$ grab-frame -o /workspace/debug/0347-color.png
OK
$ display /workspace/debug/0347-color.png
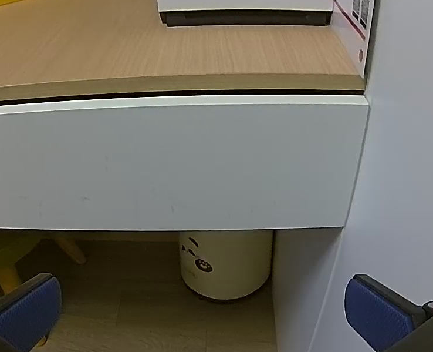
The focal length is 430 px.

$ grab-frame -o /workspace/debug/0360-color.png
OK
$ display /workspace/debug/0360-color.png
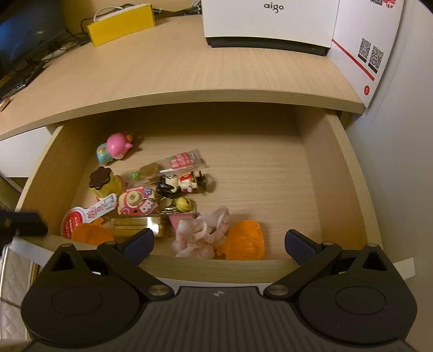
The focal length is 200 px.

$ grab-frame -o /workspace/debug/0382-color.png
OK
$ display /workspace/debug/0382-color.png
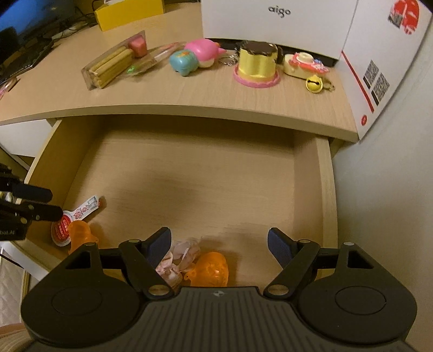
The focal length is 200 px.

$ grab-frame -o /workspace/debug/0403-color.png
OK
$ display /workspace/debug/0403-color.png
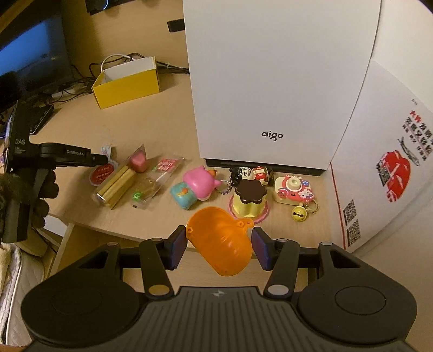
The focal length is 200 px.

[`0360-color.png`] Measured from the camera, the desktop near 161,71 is 25.9 cm away.
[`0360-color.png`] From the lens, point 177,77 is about 24.2 cm away.
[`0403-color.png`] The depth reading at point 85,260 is 6.4 cm.
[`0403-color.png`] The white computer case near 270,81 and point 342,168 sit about 14.8 cm from each other.
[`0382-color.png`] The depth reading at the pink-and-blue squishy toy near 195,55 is 19.7 cm.
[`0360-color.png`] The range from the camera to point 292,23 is 23.4 cm.
